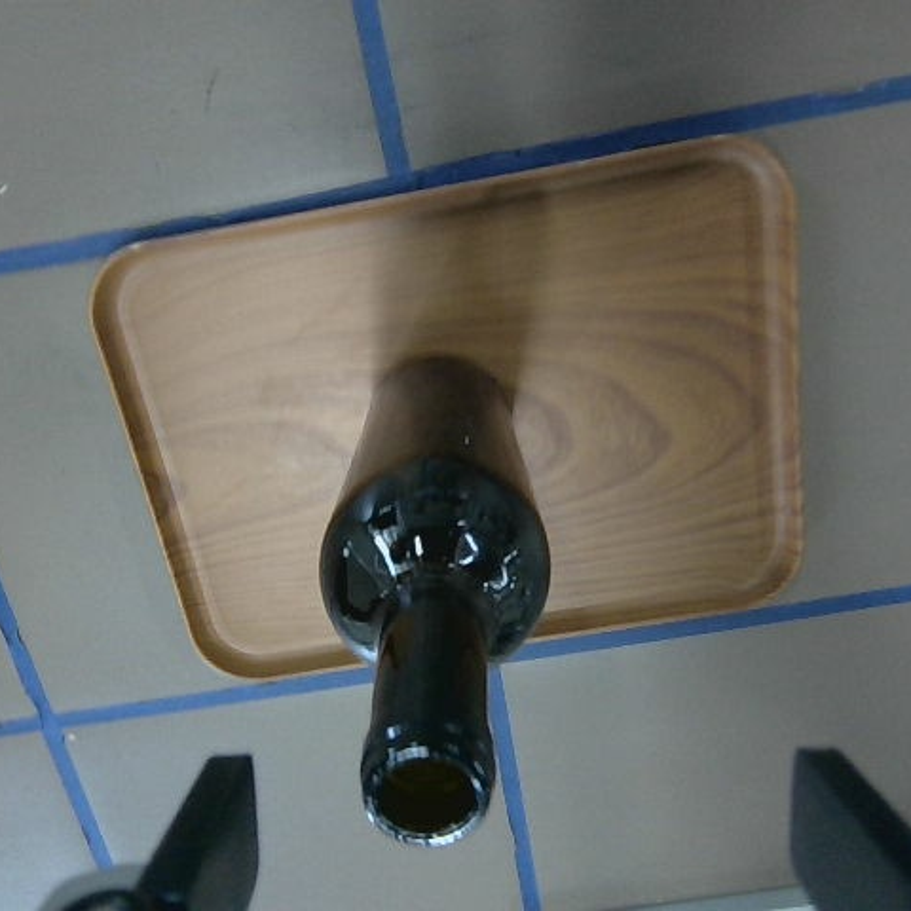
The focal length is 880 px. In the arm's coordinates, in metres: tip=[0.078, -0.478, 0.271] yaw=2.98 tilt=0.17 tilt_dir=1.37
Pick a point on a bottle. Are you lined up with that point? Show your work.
Bottle: pixel (433, 545)
Going straight down, the gripper lands at: (498, 579)
Error right in the picture ≈ -0.018 m
Error up in the picture ≈ 0.010 m
Picture right, in the arm's axes = (cos(yaw), sin(yaw)) = (cos(2.98), sin(2.98)) = (-0.987, 0.161)
Picture up, in the arm's axes = (-sin(yaw), cos(yaw)) = (-0.161, -0.987)
Move = error right × picture right + error up × picture up = -0.018 × (-0.987, 0.161) + 0.010 × (-0.161, -0.987) = (0.016, -0.013) m
Goal = tip + move = (0.078, -0.478) + (0.016, -0.013) = (0.094, -0.491) m
Length of the move = √(0.016² + (-0.013)²) = 0.021 m
Lined up (within 0.02 m)? 0.021 ≥ 0.02, so no
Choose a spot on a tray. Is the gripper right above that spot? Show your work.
Tray: pixel (619, 285)
Going straight down, the gripper lands at: (498, 579)
Error right in the picture ≈ 0.063 m
Error up in the picture ≈ 0.063 m
Picture right, in the arm's axes = (cos(yaw), sin(yaw)) = (cos(2.98), sin(2.98)) = (-0.987, 0.161)
Picture up, in the arm's axes = (-sin(yaw), cos(yaw)) = (-0.161, -0.987)
Move = error right × picture right + error up × picture up = 0.063 × (-0.987, 0.161) + 0.063 × (-0.161, -0.987) = (-0.072, -0.052) m
Goal = tip + move = (0.078, -0.478) + (-0.072, -0.052) = (0.006, -0.530) m
Length of the move = √((-0.072)² + (-0.052)²) = 0.089 m
Lined up (within 0.02 m)? 0.089 ≥ 0.02, so no
